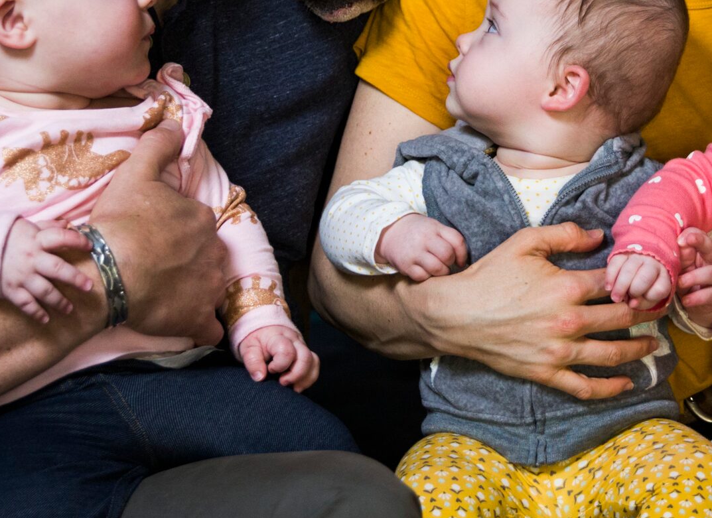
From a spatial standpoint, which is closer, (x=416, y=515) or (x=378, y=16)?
(x=416, y=515)

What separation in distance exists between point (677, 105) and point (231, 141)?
1.68 ft

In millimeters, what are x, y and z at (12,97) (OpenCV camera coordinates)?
(-316, -149, 1263)

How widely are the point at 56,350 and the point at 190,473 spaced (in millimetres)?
156

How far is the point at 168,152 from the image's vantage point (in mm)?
1304

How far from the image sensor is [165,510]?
117cm

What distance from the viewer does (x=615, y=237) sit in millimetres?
1283

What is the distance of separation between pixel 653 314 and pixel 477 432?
0.72 feet

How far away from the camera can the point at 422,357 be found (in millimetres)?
1437

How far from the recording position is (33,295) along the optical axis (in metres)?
1.13

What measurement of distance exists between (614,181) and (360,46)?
15.8 inches

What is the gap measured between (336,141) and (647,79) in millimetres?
429

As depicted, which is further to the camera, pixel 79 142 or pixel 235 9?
pixel 235 9

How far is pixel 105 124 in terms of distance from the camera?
1274 mm

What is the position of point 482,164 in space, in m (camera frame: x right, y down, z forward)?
(0.13, -0.10, 1.38)

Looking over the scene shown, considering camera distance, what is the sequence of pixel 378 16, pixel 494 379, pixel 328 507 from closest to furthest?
1. pixel 328 507
2. pixel 494 379
3. pixel 378 16

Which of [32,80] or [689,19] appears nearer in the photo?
[32,80]

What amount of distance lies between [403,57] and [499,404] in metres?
0.43

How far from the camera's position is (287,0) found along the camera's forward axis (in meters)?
1.58

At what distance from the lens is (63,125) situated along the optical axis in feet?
4.11

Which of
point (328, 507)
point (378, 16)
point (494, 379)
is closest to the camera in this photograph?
point (328, 507)

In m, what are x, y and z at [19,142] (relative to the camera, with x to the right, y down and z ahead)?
(-0.30, -0.10, 1.23)

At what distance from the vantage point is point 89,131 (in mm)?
1266
